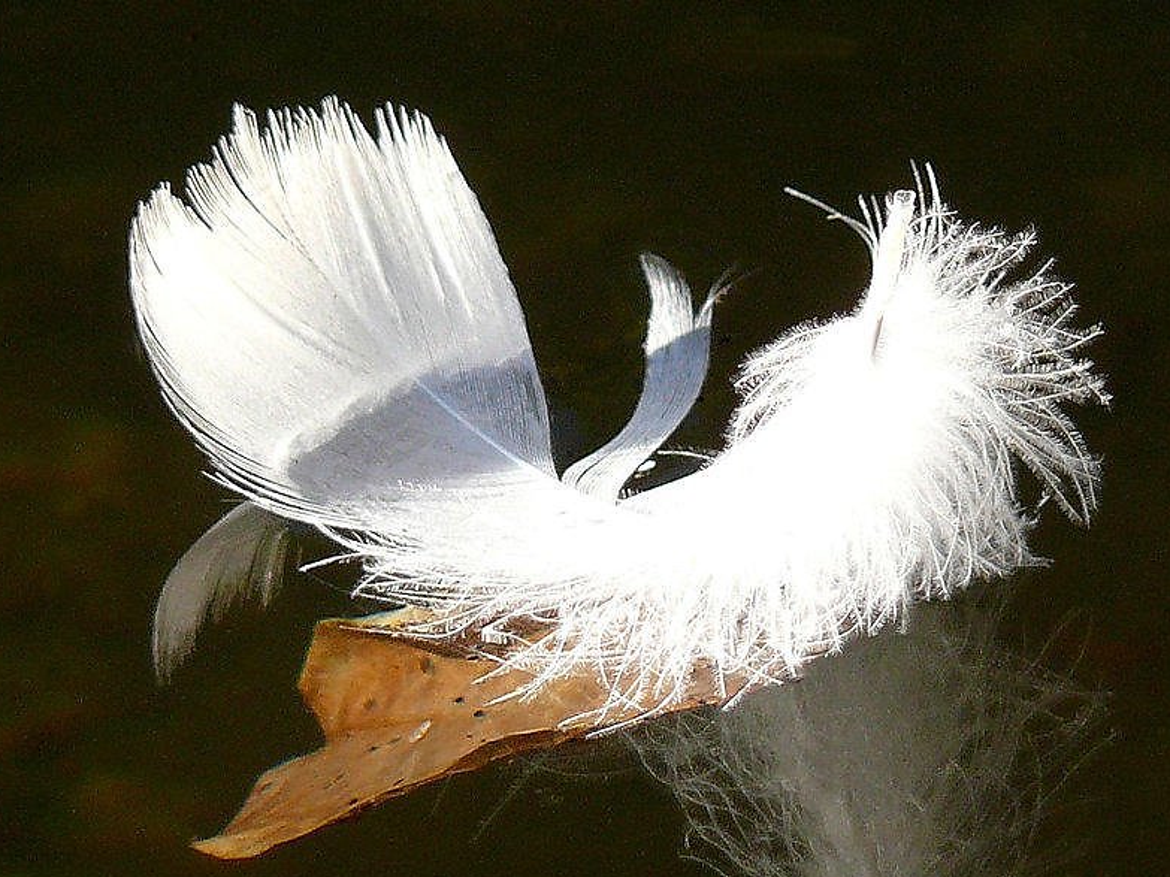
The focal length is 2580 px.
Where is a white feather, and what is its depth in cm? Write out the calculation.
Position in the image: (453, 416)
Edge pixels: (139, 318), (1081, 513)
Span in pixels = √((1081 − 139)² + (513 − 318)²) = 962 px
Real span ≈ 6.6 cm
Depth = focal length × real span / span in pixels = 2580 × 6.6 / 962 = 17.7 cm
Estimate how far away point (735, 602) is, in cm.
16.7
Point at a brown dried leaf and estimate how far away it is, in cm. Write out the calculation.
Position in the image: (405, 728)
Edge pixels: (195, 844), (706, 679)
Span in pixels = √((706 − 195)² + (844 − 679)²) = 537 px
Real span ≈ 3.4 cm
Depth = focal length × real span / span in pixels = 2580 × 3.4 / 537 = 16.3 cm
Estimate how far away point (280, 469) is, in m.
0.179
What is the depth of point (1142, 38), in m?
0.222
